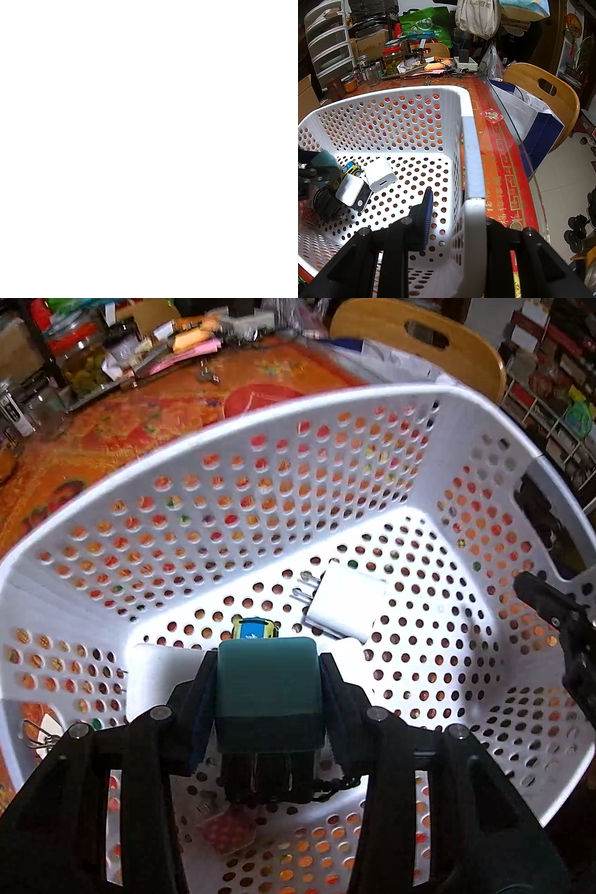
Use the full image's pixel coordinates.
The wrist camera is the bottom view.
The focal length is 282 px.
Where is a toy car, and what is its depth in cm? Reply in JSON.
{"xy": [254, 628], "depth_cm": 18.5}
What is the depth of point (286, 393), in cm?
33.7
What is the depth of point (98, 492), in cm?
11.1
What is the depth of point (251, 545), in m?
0.200
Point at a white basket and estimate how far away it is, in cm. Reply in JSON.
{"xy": [47, 555], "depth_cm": 11.6}
